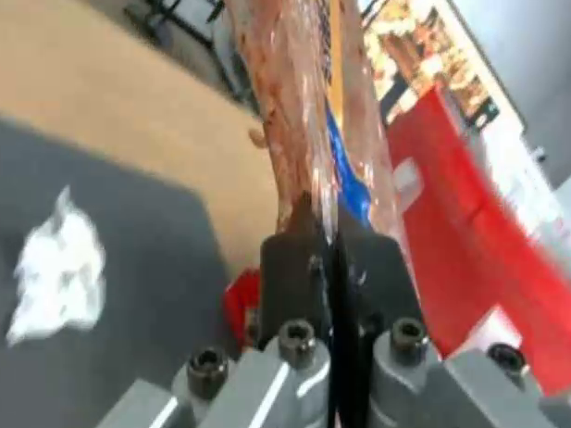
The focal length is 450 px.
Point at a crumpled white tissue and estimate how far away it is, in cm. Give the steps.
Location: (55, 279)
Opposite edges: (18, 262), (103, 274)
Span in pixels = √((103 − 18)² + (274 − 262)²) = 86 px
Real span ≈ 6.3 cm
Depth = focal length × real span / span in pixels = 450 × 6.3 / 86 = 33.0 cm
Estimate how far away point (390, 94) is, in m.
1.553
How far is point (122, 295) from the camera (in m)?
0.415
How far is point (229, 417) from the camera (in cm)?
7.6
